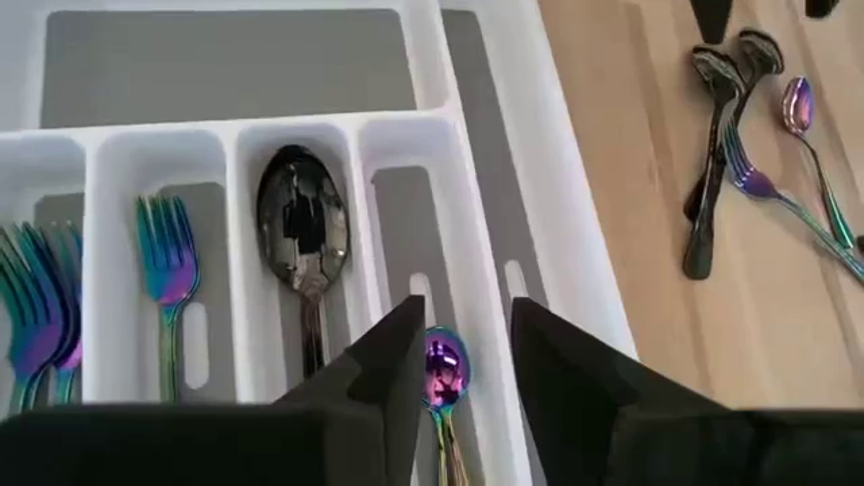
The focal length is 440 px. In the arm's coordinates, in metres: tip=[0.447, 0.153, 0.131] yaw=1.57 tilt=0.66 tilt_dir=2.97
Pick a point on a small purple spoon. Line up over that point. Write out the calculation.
Small purple spoon: pixel (443, 371)
Where the gripper would land: (418, 348)
Gap right in the image ≈ 0.010 m
Gap up in the image ≈ -0.013 m
Image right, in the arm's axes = (cos(yaw), sin(yaw)) = (cos(1.57), sin(1.57)) = (0.001, 1.000)
Image up, in the arm's axes = (-sin(yaw), cos(yaw)) = (-1.000, 0.001)
Move = gap right × image right + gap up × image up = 0.010 × (0.001, 1.000) + (-0.013) × (-1.000, 0.001) = (0.013, 0.010) m
New position = tip + move = (0.447, 0.153) + (0.013, 0.010) = (0.460, 0.163) m
Distance to move = √(0.013² + 0.010²) = 0.016 m
Lined up before moving (within 0.02 m)? 0.016 < 0.02, so yes
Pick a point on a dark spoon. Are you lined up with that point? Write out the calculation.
Dark spoon: pixel (304, 231)
Where the gripper would land: (418, 348)
Gap right in the image ≈ -0.060 m
Gap up in the image ≈ 0.054 m
Image right, in the arm's axes = (cos(yaw), sin(yaw)) = (cos(1.57), sin(1.57)) = (0.001, 1.000)
Image up, in the arm's axes = (-sin(yaw), cos(yaw)) = (-1.000, 0.001)
Move = gap right × image right + gap up × image up = -0.060 × (0.001, 1.000) + 0.054 × (-1.000, 0.001) = (-0.054, -0.060) m
New position = tip + move = (0.447, 0.153) + (-0.054, -0.060) = (0.393, 0.093) m
Distance to move = √((-0.054)² + (-0.060)²) = 0.081 m
Lined up (within 0.02 m)? 0.081 ≥ 0.02, so no
